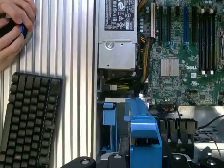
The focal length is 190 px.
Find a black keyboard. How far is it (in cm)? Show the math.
Position in the image: (26, 129)
Edge pixels: (4, 126), (53, 134)
Span in pixels = √((53 − 4)² + (134 − 126)²) = 50 px
Actual span ≈ 11.9 cm
Depth = focal length × actual span ÷ span in pixels = 190 × 11.9 ÷ 50 = 45.2 cm
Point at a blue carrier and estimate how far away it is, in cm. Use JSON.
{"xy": [142, 136], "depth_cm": 10.8}
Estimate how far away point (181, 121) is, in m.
0.38
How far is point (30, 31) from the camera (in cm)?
47.2
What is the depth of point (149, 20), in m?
0.46
